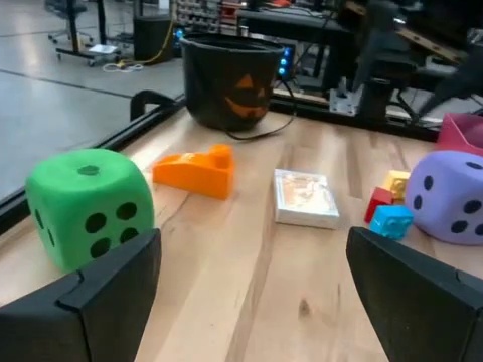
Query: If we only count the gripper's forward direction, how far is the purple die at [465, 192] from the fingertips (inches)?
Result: 7.9 in from the fingertips.
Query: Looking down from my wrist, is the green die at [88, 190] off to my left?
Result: Yes.
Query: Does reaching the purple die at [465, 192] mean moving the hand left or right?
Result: The answer is right.
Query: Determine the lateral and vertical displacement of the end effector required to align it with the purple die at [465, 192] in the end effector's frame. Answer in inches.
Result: The gripper should go 8.8 in to the right and 2.4 in down.
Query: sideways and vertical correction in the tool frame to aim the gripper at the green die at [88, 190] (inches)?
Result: The in-plane displacement from the gripper axis to the green die at [88, 190] amounts to 4.4 in to the left and 1.1 in down.
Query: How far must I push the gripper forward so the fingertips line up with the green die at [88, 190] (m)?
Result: That'd be 0.121 m.
